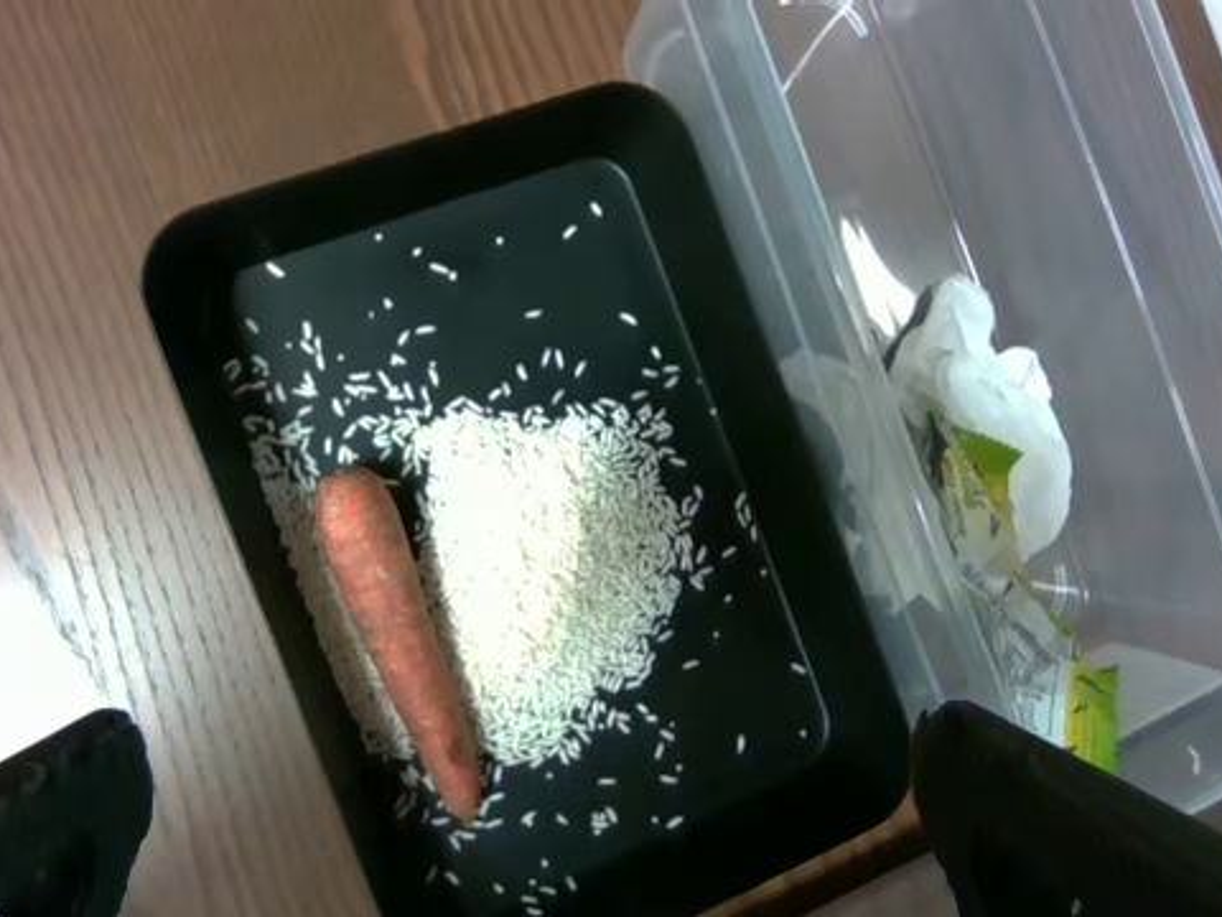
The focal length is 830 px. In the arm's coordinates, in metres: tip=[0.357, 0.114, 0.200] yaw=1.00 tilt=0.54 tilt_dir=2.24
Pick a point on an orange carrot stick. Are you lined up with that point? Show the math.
Orange carrot stick: pixel (406, 640)
Spot straight below the gripper: (414, 586)
Gap right in the picture: about -0.003 m
Gap up in the picture: about -0.018 m
Picture right, in the arm's axes = (cos(yaw), sin(yaw)) = (cos(1.00), sin(1.00)) = (0.540, 0.841)
Picture up, in the arm's axes = (-sin(yaw), cos(yaw)) = (-0.841, 0.540)
Move = gap right * picture right + gap up * picture up = -0.003 * (0.540, 0.841) + (-0.018) * (-0.841, 0.540) = (0.014, -0.012) m
Target = tip + move = (0.357, 0.114) + (0.014, -0.012) = (0.371, 0.102) m
Distance to move = sqrt(0.014^2 + (-0.012)^2) = 0.018 m
Lined up (within 0.02 m)? 0.018 < 0.02, so yes
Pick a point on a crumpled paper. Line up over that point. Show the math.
Crumpled paper: pixel (978, 393)
Spot straight below the gripper: (414, 586)
Gap right in the picture: about 0.208 m
Gap up in the picture: about 0.070 m
Picture right, in the arm's axes = (cos(yaw), sin(yaw)) = (cos(1.00), sin(1.00)) = (0.540, 0.841)
Picture up, in the arm's axes = (-sin(yaw), cos(yaw)) = (-0.841, 0.540)
Move = gap right * picture right + gap up * picture up = 0.208 * (0.540, 0.841) + 0.070 * (-0.841, 0.540) = (0.053, 0.213) m
Target = tip + move = (0.357, 0.114) + (0.053, 0.213) = (0.410, 0.327) m
Distance to move = sqrt(0.053^2 + 0.213^2) = 0.219 m
Lined up before moving (within 0.02 m)? 0.219 >= 0.02, so no
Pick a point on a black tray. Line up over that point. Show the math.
Black tray: pixel (202, 266)
Spot straight below the gripper: (414, 586)
Gap right in the picture: about -0.074 m
Gap up in the picture: about 0.107 m
Picture right, in the arm's axes = (cos(yaw), sin(yaw)) = (cos(1.00), sin(1.00)) = (0.540, 0.841)
Picture up, in the arm's axes = (-sin(yaw), cos(yaw)) = (-0.841, 0.540)
Move = gap right * picture right + gap up * picture up = -0.074 * (0.540, 0.841) + 0.107 * (-0.841, 0.540) = (-0.130, -0.004) m
Target = tip + move = (0.357, 0.114) + (-0.130, -0.004) = (0.227, 0.110) m
Distance to move = sqrt((-0.130)^2 + (-0.004)^2) = 0.130 m
Lined up before moving (within 0.02 m)? 0.130 >= 0.02, so no
